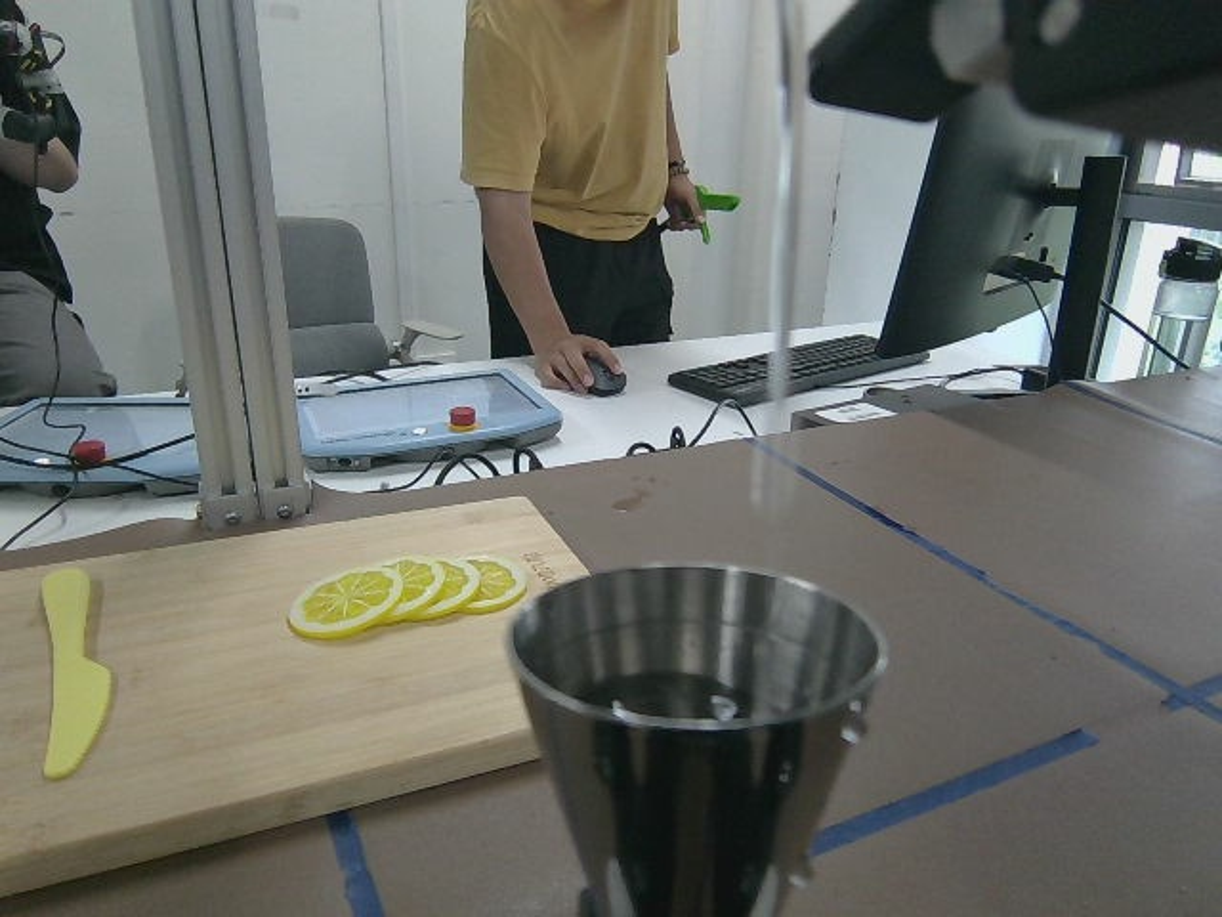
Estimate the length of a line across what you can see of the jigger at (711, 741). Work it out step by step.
Physical size ≈ 3.9 cm
Endpoints: (537, 741), (854, 741)
Apparent size = 854 - 537 = 317 px
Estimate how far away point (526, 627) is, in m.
0.124
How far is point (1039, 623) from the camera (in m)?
0.503
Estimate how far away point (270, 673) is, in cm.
41.2
